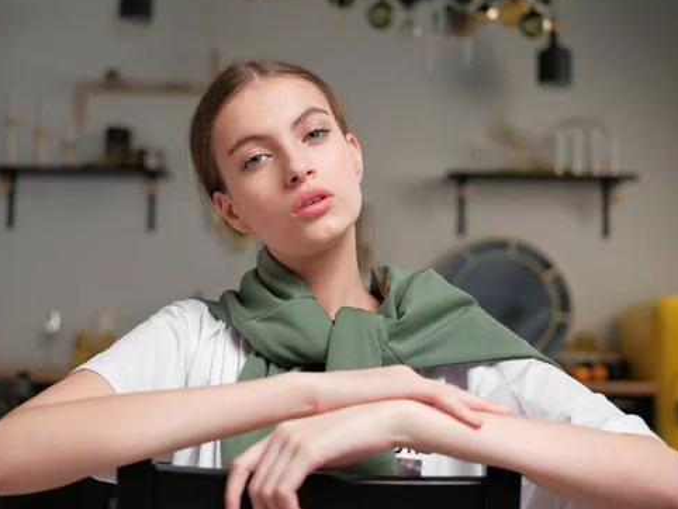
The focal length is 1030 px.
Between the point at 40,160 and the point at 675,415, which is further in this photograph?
the point at 40,160

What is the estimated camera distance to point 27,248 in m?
4.43

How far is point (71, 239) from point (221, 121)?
3273mm

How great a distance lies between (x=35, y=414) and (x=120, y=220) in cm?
347

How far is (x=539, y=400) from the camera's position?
1.25m

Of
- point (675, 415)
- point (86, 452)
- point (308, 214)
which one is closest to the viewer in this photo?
point (86, 452)

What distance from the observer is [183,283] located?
442 centimetres

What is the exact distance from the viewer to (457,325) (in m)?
1.31

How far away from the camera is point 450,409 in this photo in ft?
3.19

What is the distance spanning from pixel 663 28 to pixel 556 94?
21.7 inches

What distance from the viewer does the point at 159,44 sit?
4497 millimetres

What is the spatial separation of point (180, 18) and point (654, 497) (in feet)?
12.7

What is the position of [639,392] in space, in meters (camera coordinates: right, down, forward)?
(1.10, 0.51, 3.82)

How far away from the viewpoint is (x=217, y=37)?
4.49 m

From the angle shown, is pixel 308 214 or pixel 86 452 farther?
pixel 308 214

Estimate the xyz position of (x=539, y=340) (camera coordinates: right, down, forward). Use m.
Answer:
(0.83, 0.36, 4.28)

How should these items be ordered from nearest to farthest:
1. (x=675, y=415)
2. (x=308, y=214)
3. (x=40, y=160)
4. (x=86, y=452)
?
(x=86, y=452) → (x=308, y=214) → (x=675, y=415) → (x=40, y=160)

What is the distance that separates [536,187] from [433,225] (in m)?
0.47

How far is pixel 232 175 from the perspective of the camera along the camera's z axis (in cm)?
131

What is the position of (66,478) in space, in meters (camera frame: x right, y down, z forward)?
(-0.27, 0.22, 1.03)

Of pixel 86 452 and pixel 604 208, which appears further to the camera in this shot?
pixel 604 208

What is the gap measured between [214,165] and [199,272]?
3.11 metres

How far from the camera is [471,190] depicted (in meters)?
4.41
